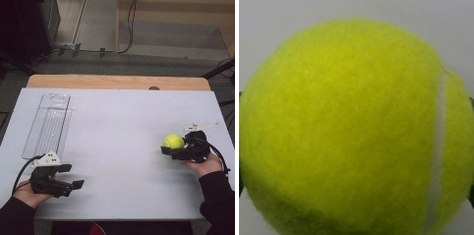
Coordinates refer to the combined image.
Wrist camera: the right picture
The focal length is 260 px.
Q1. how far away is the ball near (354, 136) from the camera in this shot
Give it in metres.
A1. 0.059 metres

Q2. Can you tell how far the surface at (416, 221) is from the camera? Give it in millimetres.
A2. 67 millimetres

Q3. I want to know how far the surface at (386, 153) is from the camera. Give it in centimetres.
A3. 6.1 centimetres

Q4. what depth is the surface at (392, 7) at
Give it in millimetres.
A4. 187 millimetres

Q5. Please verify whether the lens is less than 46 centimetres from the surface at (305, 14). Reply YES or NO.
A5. YES

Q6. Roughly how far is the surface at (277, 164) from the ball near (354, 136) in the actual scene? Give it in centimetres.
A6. 1.9 centimetres

